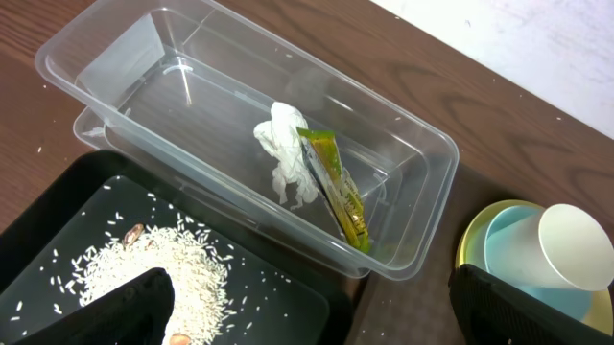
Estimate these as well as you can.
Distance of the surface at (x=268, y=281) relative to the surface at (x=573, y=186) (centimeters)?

42.5 centimetres.

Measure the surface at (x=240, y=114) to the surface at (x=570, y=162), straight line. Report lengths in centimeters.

45.5 centimetres.

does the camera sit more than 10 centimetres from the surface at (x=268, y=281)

Yes.

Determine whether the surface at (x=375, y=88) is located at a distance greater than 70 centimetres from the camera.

No.

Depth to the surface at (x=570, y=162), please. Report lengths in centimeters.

43.3 centimetres.

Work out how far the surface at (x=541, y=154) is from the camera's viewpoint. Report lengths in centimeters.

42.8 centimetres.

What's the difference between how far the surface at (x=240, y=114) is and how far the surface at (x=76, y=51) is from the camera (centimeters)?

10.8 centimetres.

